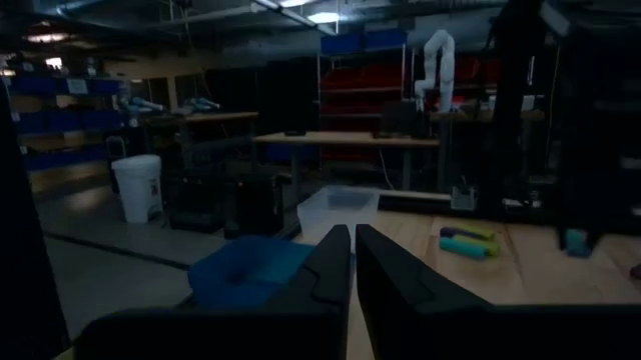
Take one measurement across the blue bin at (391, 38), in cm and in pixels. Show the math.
True size ≈ 47.0 cm
Edges: (366, 40), (407, 36)
Size in pixels = √((407 − 366)² + (40 − 36)²) = 41 px
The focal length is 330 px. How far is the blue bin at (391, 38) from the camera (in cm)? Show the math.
Distance = focal length × true size / size in pixels = 330 × 47.0 / 41 = 378.3 cm
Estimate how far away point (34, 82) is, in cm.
344.4
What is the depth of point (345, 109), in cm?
400.6
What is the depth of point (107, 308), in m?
1.750
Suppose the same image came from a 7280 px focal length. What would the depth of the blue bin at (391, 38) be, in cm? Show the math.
Distance = focal length × true size / size in pixels = 7280 × 47.0 / 41 = 8345.4 cm
